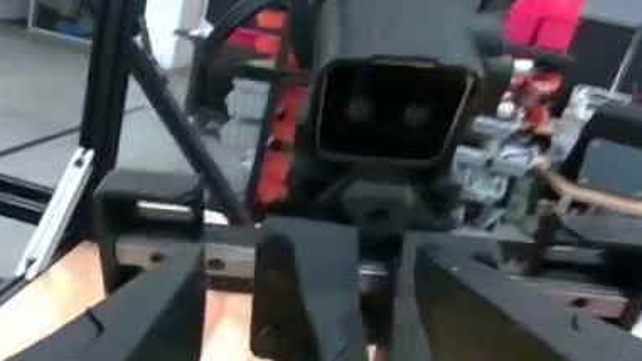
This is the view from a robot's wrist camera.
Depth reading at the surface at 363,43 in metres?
~0.16 m.

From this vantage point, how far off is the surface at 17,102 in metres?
~3.84 m.

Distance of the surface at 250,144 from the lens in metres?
~2.68 m.

